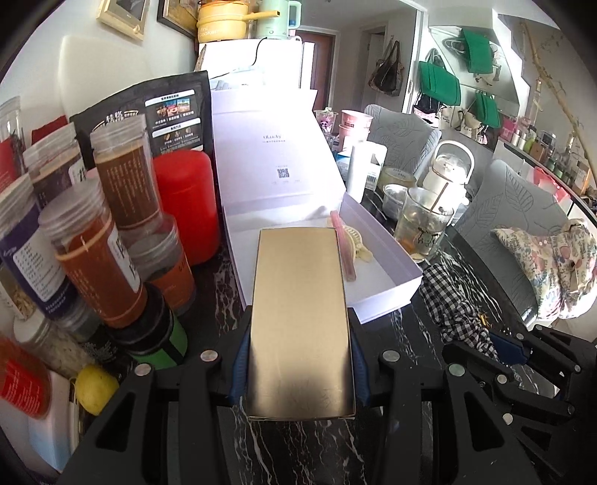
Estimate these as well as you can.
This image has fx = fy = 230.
the long gold rectangular box at (299, 354) to the white box at (278, 175) straight line = 33.6 centimeters
the long gold rectangular box at (299, 354) width = 4.3 centimeters
the red canister at (183, 172) range from camera = 23.4 centimeters
